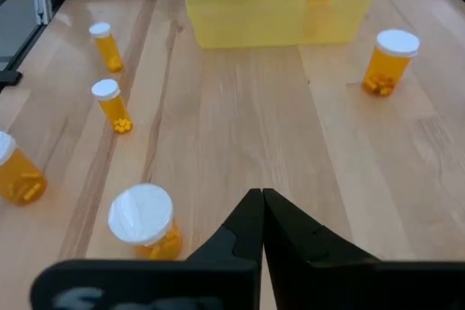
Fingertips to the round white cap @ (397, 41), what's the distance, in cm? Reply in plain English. Estimated at 30.0 cm.
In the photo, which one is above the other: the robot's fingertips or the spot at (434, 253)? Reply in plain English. In the photo, the robot's fingertips are above the spot at (434, 253).
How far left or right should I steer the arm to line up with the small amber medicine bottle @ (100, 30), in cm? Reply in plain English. Estimate: 18.0 cm left.
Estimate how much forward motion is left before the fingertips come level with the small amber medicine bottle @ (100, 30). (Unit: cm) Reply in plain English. Around 30.0 cm to go.
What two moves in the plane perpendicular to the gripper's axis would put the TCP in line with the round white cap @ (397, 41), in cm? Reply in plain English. It's 17.0 cm right and 5.4 cm up.
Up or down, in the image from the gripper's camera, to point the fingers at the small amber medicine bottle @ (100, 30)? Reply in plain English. I'd say up.
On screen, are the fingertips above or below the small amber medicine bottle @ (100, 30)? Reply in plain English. In the image, the fingertips are below the small amber medicine bottle @ (100, 30).
